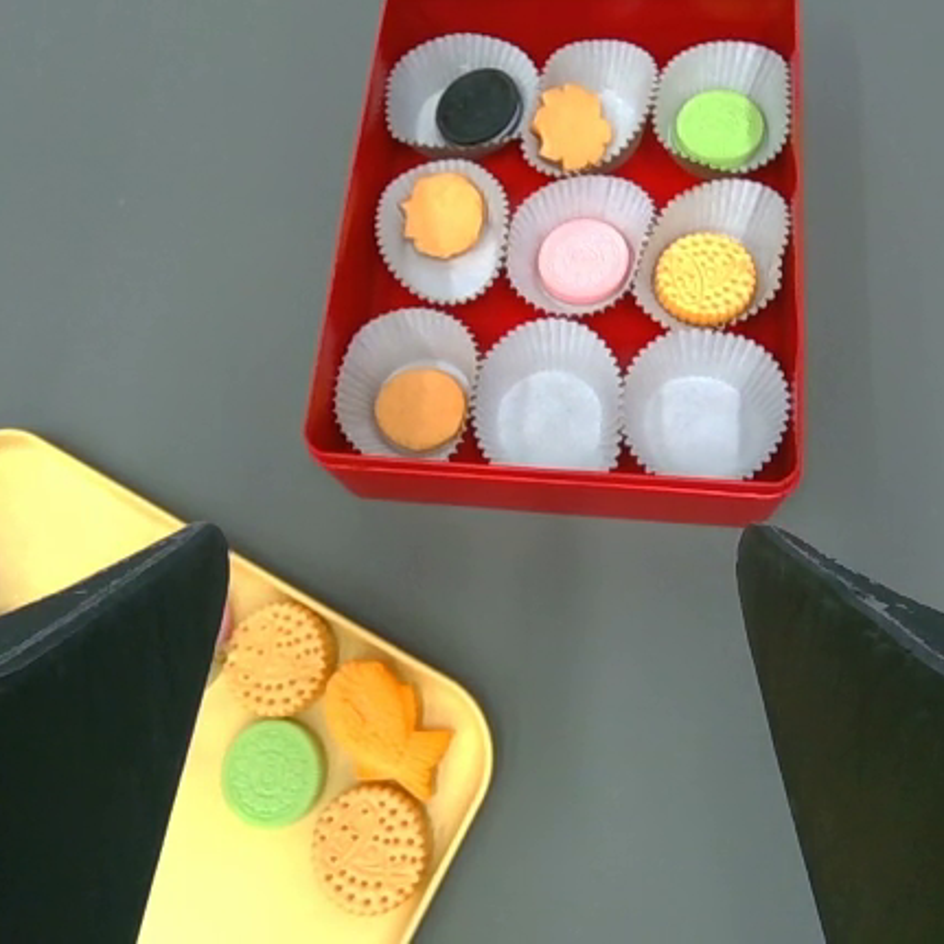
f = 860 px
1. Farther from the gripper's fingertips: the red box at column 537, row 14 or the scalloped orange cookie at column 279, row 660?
the red box
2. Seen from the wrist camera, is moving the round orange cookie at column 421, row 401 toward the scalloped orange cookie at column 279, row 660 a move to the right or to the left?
left
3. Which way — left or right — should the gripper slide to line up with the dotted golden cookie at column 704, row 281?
right
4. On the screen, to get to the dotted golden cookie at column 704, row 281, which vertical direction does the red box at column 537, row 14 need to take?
down
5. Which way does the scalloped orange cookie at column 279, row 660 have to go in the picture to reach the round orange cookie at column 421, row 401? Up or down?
up
